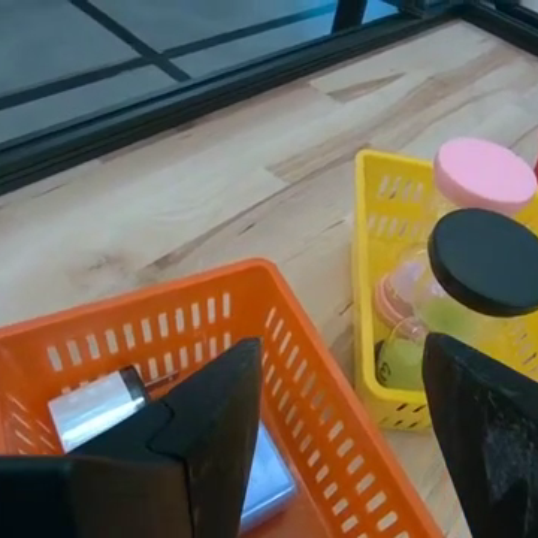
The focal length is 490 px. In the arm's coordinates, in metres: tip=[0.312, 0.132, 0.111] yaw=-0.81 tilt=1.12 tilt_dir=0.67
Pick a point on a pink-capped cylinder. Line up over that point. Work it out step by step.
Pink-capped cylinder: pixel (483, 177)
Where the gripper would land: (286, 499)
Gap right in the image: about 0.067 m
Gap up in the image: about 0.106 m
Image right, in the arm's axes = (cos(yaw), sin(yaw)) = (cos(-0.81), sin(-0.81)) = (0.689, -0.724)
Image up, in the arm's axes = (-sin(yaw), cos(yaw)) = (0.724, 0.689)
Move = gap right * image right + gap up * image up = 0.067 * (0.689, -0.724) + 0.106 * (0.724, 0.689) = (0.123, 0.025) m
New position = tip + move = (0.312, 0.132) + (0.123, 0.025) = (0.435, 0.157) m
Length of the move = sqrt(0.123^2 + 0.025^2) = 0.126 m
Lined up to begin with (within 0.02 m)? 0.126 >= 0.02, so no
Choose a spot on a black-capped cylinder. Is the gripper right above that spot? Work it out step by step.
Black-capped cylinder: pixel (490, 262)
Where the gripper would land: (286, 499)
Gap right in the image: about 0.059 m
Gap up in the image: about 0.057 m
Image right, in the arm's axes = (cos(yaw), sin(yaw)) = (cos(-0.81), sin(-0.81)) = (0.689, -0.724)
Image up, in the arm's axes = (-sin(yaw), cos(yaw)) = (0.724, 0.689)
Move = gap right * image right + gap up * image up = 0.059 * (0.689, -0.724) + 0.057 * (0.724, 0.689) = (0.082, -0.003) m
New position = tip + move = (0.312, 0.132) + (0.082, -0.003) = (0.394, 0.129) m
Length of the move = sqrt(0.082^2 + (-0.003)^2) = 0.082 m
Lined up (within 0.02 m)? 0.082 >= 0.02, so no
